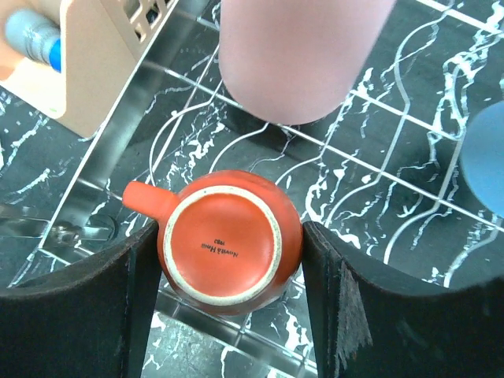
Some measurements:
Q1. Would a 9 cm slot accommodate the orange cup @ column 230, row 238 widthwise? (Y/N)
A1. Y.

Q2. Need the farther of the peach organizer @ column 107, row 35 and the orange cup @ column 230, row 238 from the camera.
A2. The more distant is the peach organizer.

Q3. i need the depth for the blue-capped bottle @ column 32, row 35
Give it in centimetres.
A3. It's 21.4 cm away.

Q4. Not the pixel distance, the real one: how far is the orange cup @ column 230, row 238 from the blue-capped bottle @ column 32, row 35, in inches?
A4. Close to 8.7 in.

